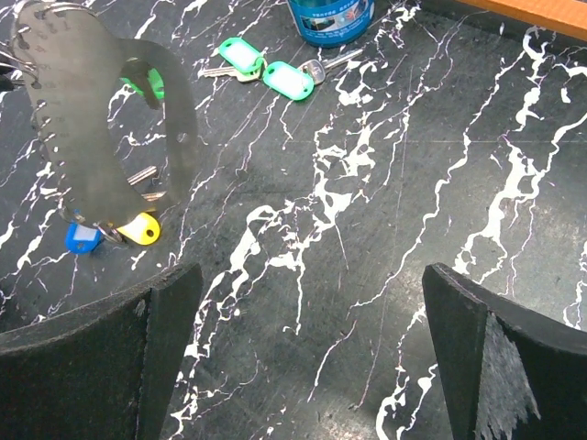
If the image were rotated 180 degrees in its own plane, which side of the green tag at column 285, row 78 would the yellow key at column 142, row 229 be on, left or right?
right

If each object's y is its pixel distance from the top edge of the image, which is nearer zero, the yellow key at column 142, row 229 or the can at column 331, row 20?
the can

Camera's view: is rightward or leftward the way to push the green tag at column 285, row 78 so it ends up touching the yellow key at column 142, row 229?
leftward

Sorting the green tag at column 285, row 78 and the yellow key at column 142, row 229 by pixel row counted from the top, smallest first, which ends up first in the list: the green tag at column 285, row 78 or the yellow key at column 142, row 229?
the green tag

